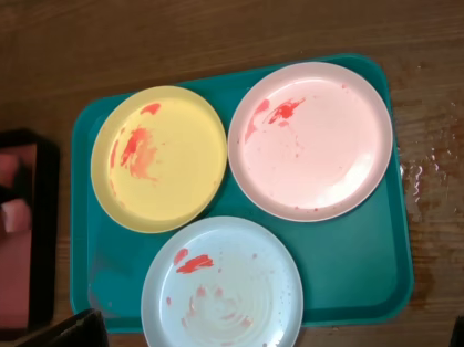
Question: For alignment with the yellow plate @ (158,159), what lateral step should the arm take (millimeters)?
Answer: Should be 153mm to the left.

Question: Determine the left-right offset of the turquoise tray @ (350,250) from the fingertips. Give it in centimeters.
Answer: 7.9cm to the right, approximately.

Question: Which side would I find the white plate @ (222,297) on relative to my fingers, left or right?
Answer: Looks like left.

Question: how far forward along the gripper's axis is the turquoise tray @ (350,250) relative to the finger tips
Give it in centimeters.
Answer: 26.5cm more.

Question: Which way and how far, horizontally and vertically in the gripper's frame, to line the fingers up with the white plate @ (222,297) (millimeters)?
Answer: Move the gripper 64mm to the left and 202mm down.

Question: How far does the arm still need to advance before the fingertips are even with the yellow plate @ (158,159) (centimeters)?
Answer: It's 36.4cm.

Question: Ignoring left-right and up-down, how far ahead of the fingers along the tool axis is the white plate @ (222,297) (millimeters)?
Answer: The white plate @ (222,297): 251mm.

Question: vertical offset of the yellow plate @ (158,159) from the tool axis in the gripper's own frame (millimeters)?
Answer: Shift 75mm down.

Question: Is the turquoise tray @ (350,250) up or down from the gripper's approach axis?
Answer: It's down in the gripper's frame.

